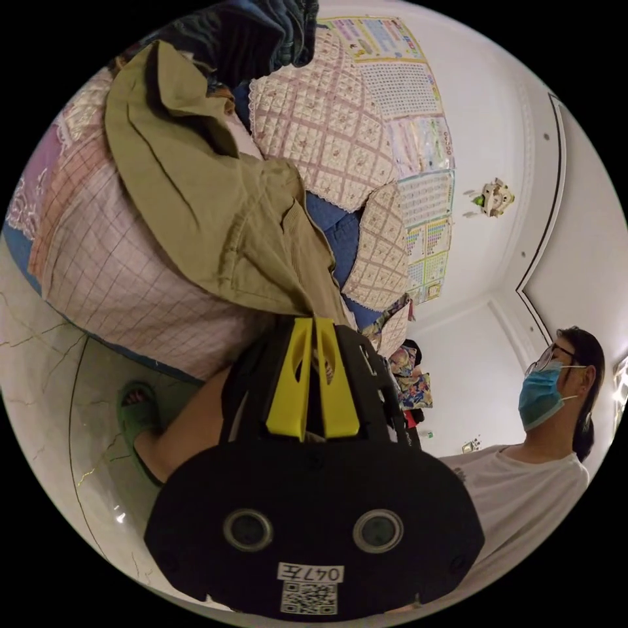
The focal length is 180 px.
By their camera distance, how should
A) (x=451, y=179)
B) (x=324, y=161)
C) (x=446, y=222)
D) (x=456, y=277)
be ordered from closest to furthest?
(x=324, y=161) → (x=451, y=179) → (x=446, y=222) → (x=456, y=277)

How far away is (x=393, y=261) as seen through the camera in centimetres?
217.4

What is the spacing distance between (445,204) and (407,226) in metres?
0.793

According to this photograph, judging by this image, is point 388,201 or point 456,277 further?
point 456,277

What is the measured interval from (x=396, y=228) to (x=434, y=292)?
3.079 meters

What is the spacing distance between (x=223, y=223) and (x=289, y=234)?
500mm

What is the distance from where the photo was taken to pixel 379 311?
278.1 cm

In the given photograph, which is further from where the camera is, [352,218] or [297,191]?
[352,218]

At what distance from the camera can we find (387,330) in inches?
132.64

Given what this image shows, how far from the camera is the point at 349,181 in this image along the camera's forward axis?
1264mm

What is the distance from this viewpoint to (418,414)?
4.165 m

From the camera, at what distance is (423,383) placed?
13.715 ft

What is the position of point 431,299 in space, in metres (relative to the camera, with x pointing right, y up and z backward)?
(3.006, 0.537, -4.330)

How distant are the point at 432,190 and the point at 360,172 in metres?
1.717

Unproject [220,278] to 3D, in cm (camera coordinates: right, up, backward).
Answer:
(-18.7, 8.1, -32.4)

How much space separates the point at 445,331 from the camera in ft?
15.712

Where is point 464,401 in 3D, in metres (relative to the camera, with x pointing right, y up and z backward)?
(4.135, -2.274, -3.897)

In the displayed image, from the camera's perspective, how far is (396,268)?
2.313 meters

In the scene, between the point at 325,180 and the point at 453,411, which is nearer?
the point at 325,180

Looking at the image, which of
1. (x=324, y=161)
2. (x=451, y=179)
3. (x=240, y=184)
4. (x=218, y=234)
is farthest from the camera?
(x=451, y=179)

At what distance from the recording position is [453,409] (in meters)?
3.988

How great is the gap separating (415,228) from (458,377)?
4.256m

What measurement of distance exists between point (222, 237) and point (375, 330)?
3185mm
